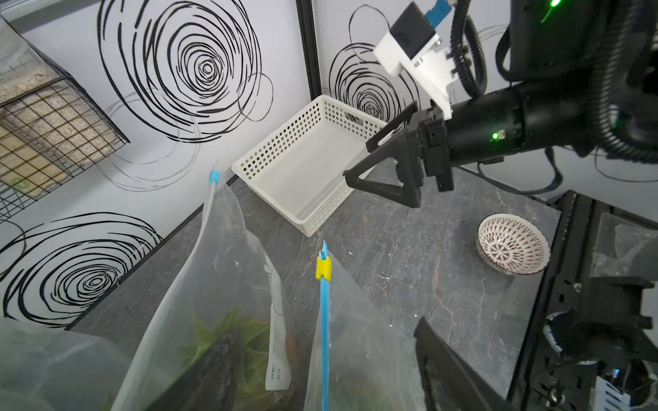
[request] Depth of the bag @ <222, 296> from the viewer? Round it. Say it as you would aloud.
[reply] twenty-four centimetres
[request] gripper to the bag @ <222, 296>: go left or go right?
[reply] left
